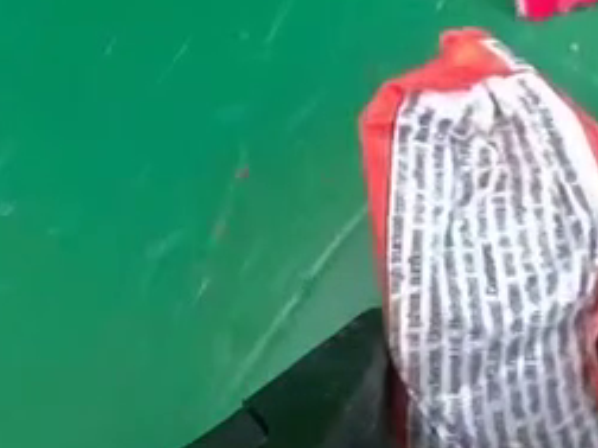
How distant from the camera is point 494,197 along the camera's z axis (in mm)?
92

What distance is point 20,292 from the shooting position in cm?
12.5

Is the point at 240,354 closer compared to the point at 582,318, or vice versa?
the point at 582,318

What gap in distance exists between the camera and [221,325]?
0.118 meters

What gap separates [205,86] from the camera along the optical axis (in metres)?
0.127

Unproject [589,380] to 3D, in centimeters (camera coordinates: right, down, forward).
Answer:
(3.5, 1.9, 8.8)

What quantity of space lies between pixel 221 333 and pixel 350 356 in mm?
34

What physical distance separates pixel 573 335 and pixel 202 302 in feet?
0.182

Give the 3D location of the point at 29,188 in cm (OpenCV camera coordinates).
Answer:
(-4.0, -0.5, 12.9)

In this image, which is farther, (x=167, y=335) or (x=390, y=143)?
(x=167, y=335)

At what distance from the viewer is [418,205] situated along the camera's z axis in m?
0.094

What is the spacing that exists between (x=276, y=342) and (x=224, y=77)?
1.67 inches

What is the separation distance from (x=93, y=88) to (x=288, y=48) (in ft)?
0.101

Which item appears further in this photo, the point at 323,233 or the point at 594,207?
the point at 323,233

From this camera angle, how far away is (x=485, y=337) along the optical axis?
8.9 cm

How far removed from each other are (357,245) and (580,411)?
4.2 centimetres

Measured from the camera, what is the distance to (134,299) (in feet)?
0.398

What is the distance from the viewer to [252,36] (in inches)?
5.00

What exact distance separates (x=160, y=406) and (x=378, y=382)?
0.137 feet

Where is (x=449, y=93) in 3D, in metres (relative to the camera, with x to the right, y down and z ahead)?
(0.019, -0.017, 0.098)

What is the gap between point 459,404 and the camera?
0.089 meters
